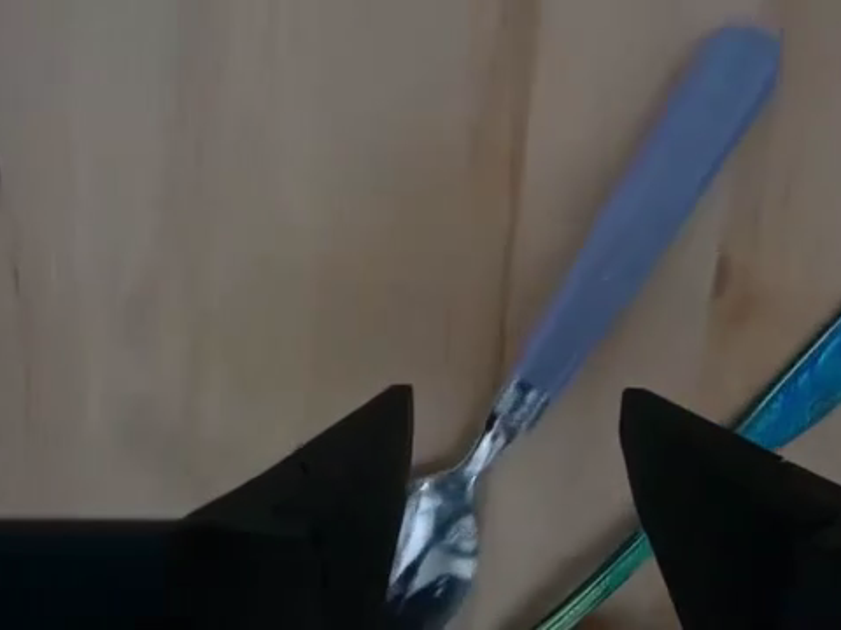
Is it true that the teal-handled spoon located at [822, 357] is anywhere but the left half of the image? yes
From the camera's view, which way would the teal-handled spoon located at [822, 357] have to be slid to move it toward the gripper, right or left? left
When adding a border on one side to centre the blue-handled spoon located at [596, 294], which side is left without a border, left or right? left
